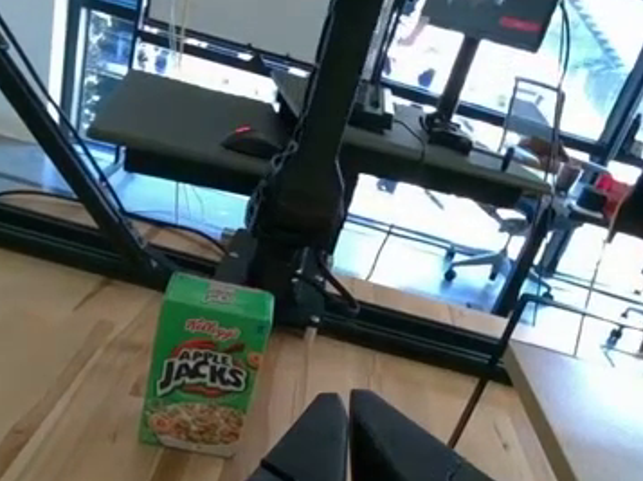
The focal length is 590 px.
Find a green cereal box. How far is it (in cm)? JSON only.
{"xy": [217, 314], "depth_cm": 38.1}
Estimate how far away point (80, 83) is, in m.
3.52
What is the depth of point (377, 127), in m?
1.03
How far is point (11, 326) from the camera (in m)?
0.51
